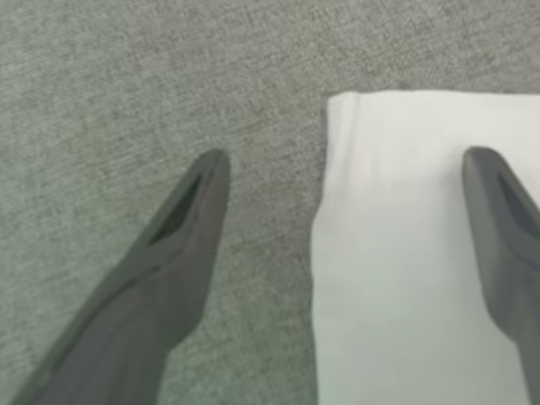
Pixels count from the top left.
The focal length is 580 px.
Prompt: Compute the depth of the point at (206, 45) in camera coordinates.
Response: 12.2 cm

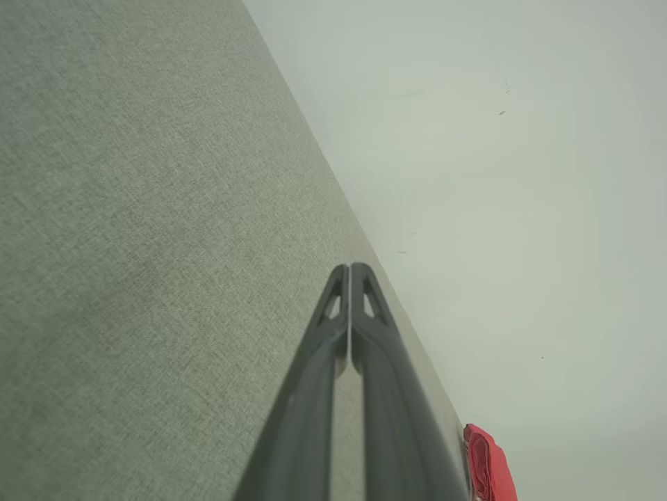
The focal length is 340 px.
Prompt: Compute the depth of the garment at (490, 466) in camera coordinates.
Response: 57.0 cm

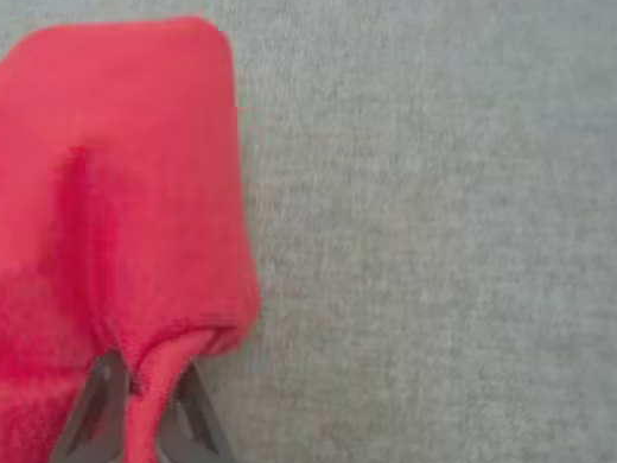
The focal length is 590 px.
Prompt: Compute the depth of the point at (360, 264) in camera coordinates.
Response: 13.1 cm

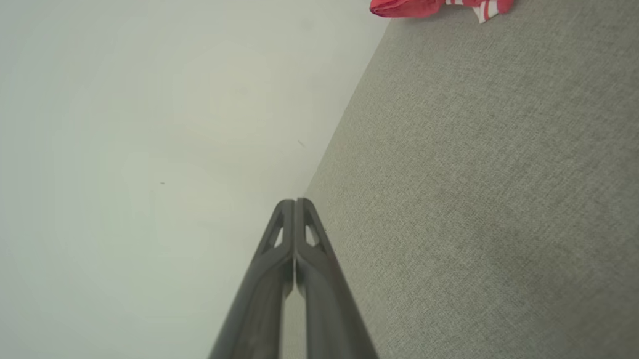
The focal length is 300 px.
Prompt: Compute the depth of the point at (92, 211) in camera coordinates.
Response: 56.2 cm

